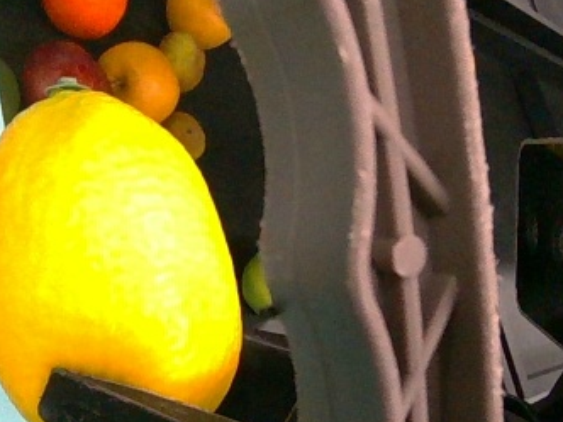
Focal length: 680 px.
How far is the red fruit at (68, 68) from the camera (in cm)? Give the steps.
True span ≈ 6.2 cm
Endpoints: (22, 75), (98, 64)
Apparent span = √((98 − 22)² + (75 − 64)²) = 77 px
Distance = focal length × true span ÷ apparent span = 680 × 6.2 ÷ 77 = 54.8 cm
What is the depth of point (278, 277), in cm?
6.4
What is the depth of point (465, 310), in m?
0.065
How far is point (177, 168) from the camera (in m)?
0.137
